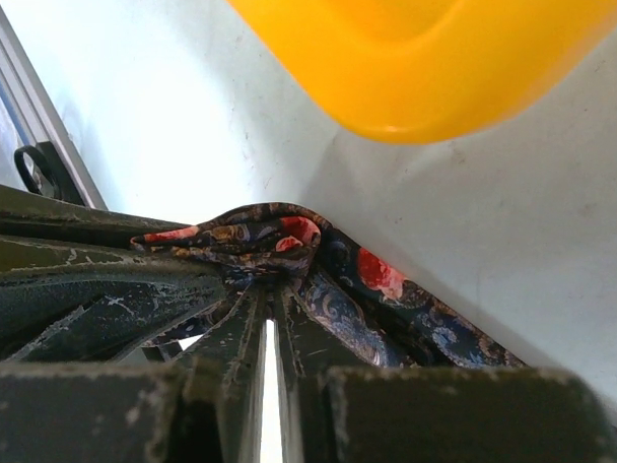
estimated depth of the point at (228, 17)	0.155 m
the point at (175, 226) → the point at (228, 17) length	0.083 m
more distant: the point at (272, 34) or the point at (15, 295)	the point at (15, 295)
distance from camera to the point at (297, 176)	0.154 m
lens-to-point at (541, 315) distance	0.111 m
the point at (15, 295) distance from the point at (272, 34)	0.078 m
